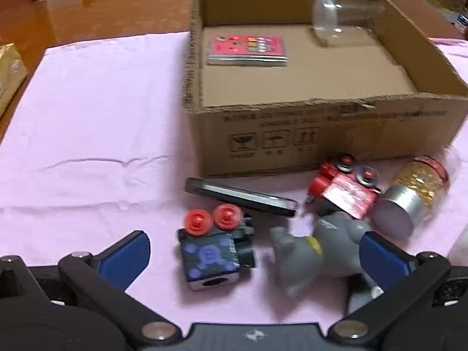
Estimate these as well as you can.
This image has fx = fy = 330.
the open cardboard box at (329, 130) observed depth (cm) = 24.2
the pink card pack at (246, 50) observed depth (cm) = 34.9
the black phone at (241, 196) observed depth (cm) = 22.3
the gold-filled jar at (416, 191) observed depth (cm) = 22.0
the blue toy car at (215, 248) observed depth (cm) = 20.2
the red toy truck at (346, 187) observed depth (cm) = 23.7
